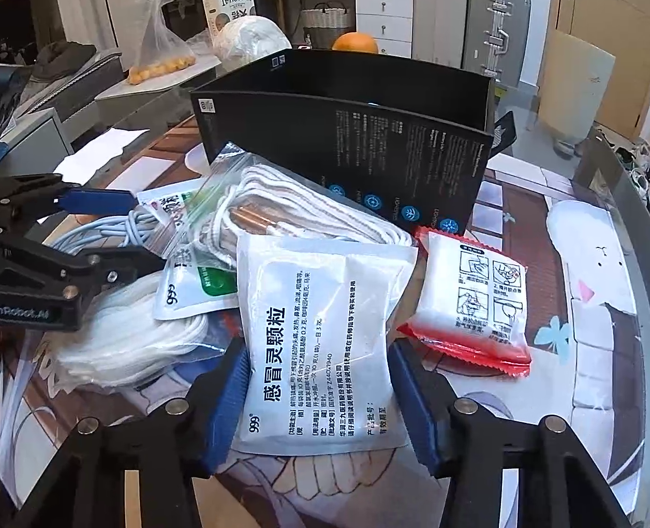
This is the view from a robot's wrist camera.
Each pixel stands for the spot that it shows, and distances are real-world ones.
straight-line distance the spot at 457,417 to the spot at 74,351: 16.1 centimetres
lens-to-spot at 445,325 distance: 11.7 centimetres
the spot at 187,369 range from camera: 13.0 centimetres
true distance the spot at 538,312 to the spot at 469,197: 7.3 centimetres
